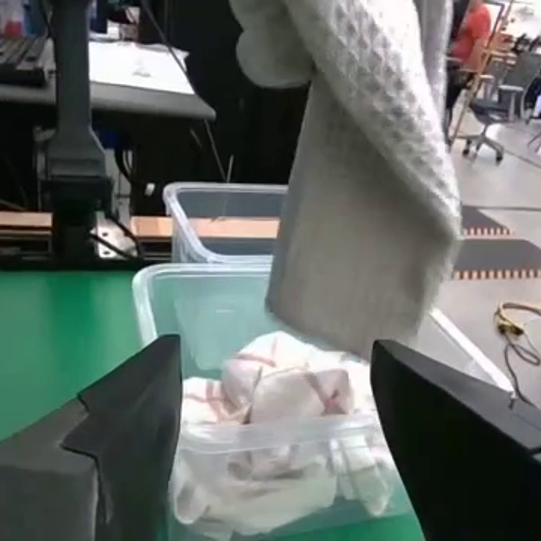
The white towel at x=247, y=490 lies ahead of the gripper tips, along the gripper axis, by 16.6 cm.
The lateral move that lines the hand up with the white towel at x=247, y=490 is 0.3 cm left.
